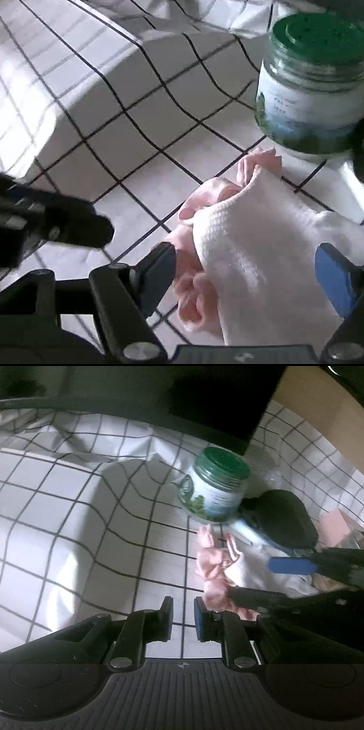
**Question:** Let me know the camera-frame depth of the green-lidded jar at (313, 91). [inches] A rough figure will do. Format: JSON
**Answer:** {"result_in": 7}

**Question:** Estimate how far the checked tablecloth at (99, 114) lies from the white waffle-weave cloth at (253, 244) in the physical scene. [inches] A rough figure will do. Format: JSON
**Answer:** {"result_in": 6}

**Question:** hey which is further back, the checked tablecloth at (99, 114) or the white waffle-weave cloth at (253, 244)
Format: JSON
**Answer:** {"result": "checked tablecloth"}

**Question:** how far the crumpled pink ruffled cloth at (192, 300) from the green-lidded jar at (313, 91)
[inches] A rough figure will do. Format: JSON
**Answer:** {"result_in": 5}

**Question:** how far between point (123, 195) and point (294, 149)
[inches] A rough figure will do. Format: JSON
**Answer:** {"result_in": 5}

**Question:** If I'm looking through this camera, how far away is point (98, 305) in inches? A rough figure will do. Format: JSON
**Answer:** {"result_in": 3}

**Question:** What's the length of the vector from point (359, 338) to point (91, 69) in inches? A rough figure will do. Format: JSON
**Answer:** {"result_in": 10}

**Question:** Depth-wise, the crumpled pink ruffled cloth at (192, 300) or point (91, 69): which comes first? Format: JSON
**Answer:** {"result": "crumpled pink ruffled cloth at (192, 300)"}

